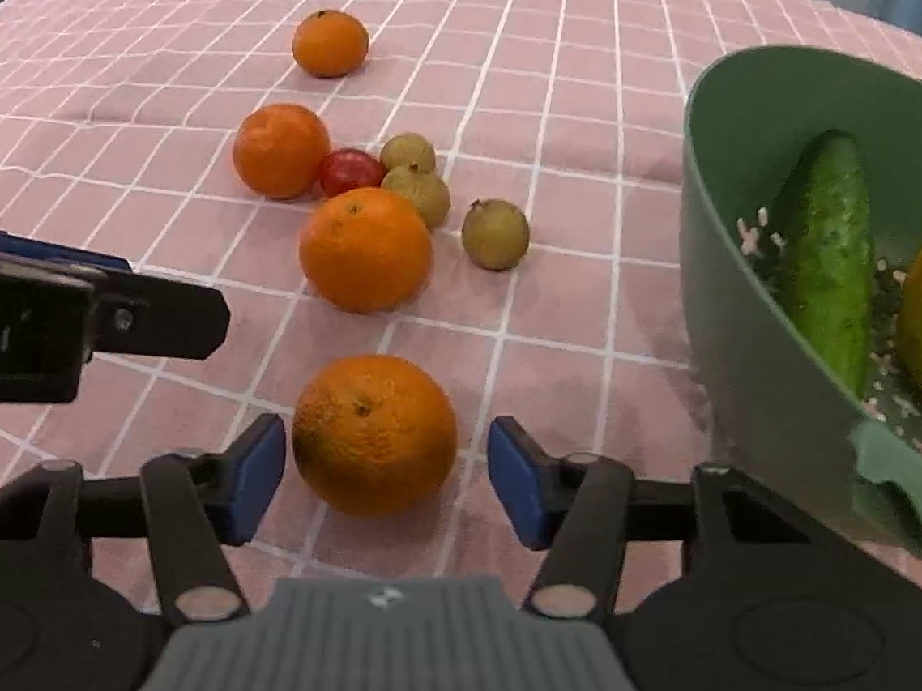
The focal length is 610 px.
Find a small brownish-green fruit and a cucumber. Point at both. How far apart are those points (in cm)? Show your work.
Small brownish-green fruit: pixel (493, 233), depth ~ 21.7 cm
Cucumber: pixel (822, 208), depth ~ 17.3 cm
Gap in the image plane ~ 11.5 cm
Depth gap = 21.7 - 17.3 = 4.4 cm
Distance = sqrt(gap in the image plane**2 + depth gap**2) = sqrt(11.5**2 + 4.4**2) = 12.3 cm
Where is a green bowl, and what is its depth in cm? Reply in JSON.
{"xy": [795, 427], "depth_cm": 11.4}
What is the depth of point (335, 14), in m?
0.321
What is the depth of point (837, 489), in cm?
10.7
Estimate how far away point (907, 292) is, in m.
0.164
